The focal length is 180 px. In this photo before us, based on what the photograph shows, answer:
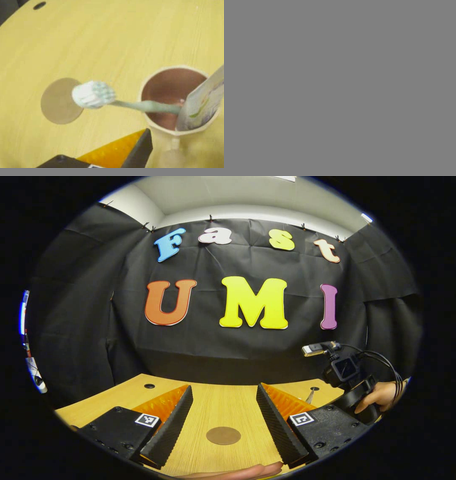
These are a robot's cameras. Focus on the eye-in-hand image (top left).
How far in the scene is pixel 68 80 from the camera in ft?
1.09

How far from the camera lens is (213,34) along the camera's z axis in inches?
11.74

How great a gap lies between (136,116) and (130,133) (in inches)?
1.17

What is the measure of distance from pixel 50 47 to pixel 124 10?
0.22 metres

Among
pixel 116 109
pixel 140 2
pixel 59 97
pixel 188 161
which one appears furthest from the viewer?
pixel 140 2

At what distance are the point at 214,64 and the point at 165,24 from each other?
0.524 feet

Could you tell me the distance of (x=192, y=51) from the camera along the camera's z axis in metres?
0.29

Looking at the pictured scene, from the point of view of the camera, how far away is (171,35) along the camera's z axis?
12.85 inches

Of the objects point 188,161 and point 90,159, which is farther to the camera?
point 188,161

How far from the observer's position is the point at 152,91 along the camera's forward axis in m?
0.20

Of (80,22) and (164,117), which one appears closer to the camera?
(164,117)

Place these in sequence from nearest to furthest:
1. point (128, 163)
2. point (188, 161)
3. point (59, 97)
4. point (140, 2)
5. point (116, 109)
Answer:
point (128, 163) < point (188, 161) < point (116, 109) < point (59, 97) < point (140, 2)

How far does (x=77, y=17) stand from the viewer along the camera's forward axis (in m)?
0.46

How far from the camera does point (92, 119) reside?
0.902 ft

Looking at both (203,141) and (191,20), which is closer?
(203,141)

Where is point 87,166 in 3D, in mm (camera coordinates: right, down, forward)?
(-22, 55, 94)

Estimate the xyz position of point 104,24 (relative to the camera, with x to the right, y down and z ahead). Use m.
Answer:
(-0.027, -0.156, 0.401)

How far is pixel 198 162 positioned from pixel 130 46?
26.2cm

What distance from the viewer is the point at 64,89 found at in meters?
0.32

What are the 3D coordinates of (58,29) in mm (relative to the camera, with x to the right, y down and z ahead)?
(-164, -152, 449)

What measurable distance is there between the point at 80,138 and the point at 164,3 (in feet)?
1.36

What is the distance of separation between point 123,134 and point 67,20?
1.248 feet

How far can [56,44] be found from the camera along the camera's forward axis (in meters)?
0.41
